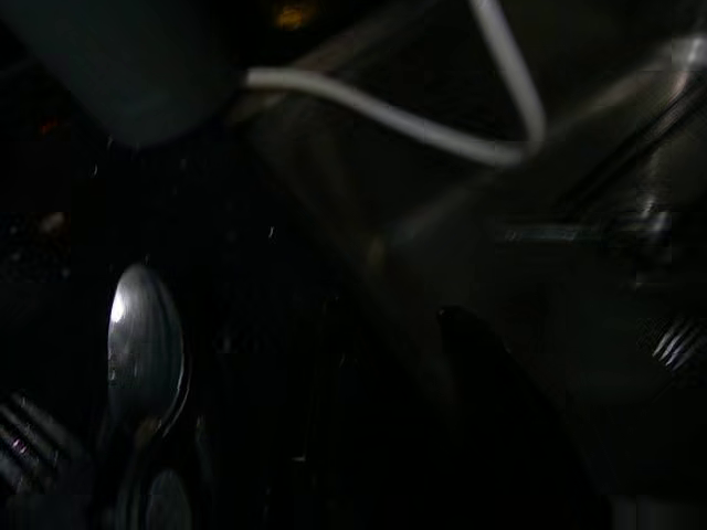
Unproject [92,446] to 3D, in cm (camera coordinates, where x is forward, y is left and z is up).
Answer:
(17.1, 10.1, -7.0)

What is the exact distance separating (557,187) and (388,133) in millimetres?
214

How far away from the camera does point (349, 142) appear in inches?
14.93

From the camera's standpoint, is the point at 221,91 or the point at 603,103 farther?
the point at 603,103

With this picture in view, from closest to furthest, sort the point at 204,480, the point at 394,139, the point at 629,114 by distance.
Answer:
the point at 204,480
the point at 394,139
the point at 629,114

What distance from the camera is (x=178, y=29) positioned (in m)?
0.29

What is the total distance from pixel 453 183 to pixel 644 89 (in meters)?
0.25

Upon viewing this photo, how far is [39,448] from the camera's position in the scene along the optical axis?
0.578ft

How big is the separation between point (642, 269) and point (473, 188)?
0.589ft

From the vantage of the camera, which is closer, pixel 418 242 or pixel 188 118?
pixel 188 118

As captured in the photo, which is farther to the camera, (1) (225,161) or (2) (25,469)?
(1) (225,161)

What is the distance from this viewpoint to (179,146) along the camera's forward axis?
1.034 feet

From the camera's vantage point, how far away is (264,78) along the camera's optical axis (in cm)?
35.2

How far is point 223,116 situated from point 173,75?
5.1cm

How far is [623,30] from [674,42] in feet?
0.23

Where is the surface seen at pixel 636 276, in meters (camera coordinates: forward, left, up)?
(0.418, -0.260, -0.013)

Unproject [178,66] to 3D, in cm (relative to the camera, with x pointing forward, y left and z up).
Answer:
(29.7, 11.8, 12.9)

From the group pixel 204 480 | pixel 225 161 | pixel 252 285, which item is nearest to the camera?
pixel 204 480

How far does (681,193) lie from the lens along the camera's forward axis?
452 millimetres

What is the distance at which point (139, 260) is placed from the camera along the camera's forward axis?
249mm

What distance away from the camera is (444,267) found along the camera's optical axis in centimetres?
46.2

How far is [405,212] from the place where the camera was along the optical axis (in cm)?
46.3

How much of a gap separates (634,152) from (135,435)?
53.0 cm
